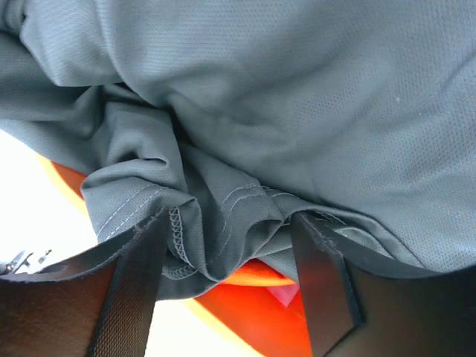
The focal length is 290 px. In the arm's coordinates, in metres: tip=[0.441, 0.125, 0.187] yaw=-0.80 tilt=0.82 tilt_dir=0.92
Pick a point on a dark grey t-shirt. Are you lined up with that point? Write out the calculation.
Dark grey t-shirt: pixel (297, 111)
Spot straight below the gripper: (232, 215)
Offset right in the image ≈ 0.032 m
Offset up in the image ≈ 0.050 m
Image right, in the arm's axes = (cos(yaw), sin(yaw)) = (cos(-0.80), sin(-0.80)) = (0.697, -0.717)
Image up, in the arm's axes = (-sin(yaw), cos(yaw)) = (0.717, 0.697)
Move = offset right × image right + offset up × image up = 0.032 × (0.697, -0.717) + 0.050 × (0.717, 0.697) = (0.058, 0.012) m
Goal = tip + move = (0.441, 0.125) + (0.058, 0.012) = (0.499, 0.137) m
Distance to move = √(0.058² + 0.012²) = 0.059 m
Lined up (within 0.02 m)? 0.059 ≥ 0.02, so no
